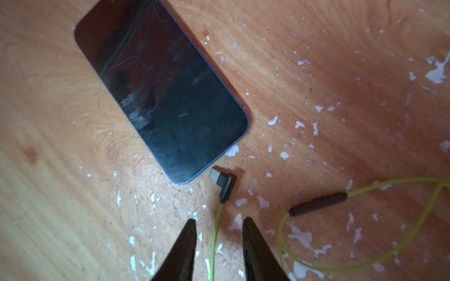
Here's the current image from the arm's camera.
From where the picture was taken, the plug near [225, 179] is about 114 millimetres away.
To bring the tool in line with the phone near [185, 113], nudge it left.
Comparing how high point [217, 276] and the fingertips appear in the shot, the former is lower.
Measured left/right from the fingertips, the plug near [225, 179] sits 3 millimetres right.
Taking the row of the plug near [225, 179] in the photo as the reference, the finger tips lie below it.
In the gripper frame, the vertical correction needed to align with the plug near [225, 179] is 11 millimetres up.
